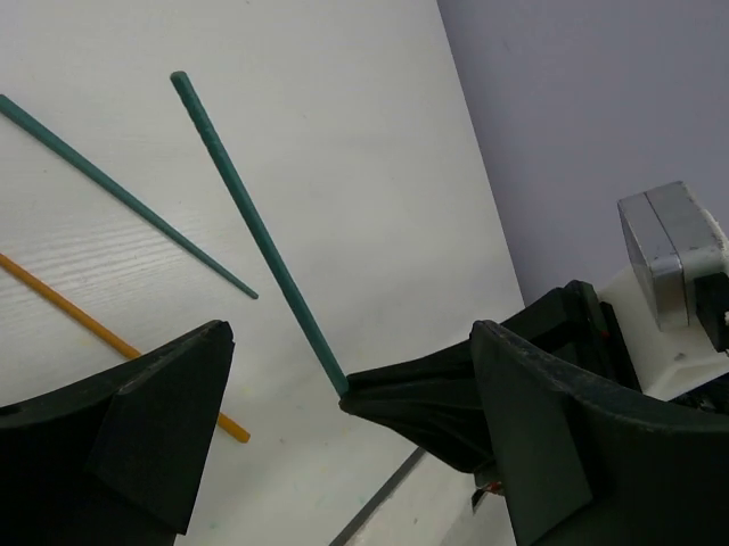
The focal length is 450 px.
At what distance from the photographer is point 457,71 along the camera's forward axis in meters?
0.745

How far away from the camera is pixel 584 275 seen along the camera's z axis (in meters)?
0.768

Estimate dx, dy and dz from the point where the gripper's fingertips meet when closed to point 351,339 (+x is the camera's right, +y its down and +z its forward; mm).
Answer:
(-9, 39, 259)

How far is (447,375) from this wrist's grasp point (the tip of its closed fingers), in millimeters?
84

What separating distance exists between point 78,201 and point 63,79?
0.243 feet

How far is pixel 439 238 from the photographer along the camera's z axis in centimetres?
57.8

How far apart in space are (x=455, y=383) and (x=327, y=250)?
0.740 feet

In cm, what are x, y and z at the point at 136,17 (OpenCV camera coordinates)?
(-15.8, -17.9, 30.1)

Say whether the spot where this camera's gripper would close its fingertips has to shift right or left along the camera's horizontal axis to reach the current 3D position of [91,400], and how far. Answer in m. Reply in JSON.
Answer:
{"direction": "left", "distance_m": 0.044}

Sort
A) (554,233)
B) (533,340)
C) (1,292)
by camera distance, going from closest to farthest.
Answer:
1. (533,340)
2. (1,292)
3. (554,233)

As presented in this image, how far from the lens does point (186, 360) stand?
4.45 inches

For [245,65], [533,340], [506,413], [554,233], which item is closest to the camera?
[506,413]

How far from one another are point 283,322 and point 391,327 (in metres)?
0.143

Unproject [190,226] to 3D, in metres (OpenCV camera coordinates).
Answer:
(-0.121, -0.036, 0.303)

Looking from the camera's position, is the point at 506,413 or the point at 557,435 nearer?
the point at 557,435

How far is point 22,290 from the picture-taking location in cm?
22.2

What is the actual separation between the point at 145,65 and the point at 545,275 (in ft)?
2.315

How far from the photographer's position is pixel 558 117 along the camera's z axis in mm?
733

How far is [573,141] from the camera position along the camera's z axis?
0.730m

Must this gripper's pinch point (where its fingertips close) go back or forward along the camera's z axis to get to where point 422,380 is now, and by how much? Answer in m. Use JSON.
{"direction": "forward", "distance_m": 0.068}

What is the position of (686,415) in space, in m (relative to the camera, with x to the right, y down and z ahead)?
(0.050, 0.021, 0.069)

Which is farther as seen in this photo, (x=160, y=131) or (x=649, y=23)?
(x=649, y=23)

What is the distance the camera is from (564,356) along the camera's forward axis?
180mm

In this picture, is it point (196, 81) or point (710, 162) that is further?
point (710, 162)

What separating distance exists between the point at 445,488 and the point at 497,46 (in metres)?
0.703

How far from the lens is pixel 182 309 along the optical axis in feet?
0.943

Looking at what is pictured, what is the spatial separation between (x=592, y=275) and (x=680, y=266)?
684 mm
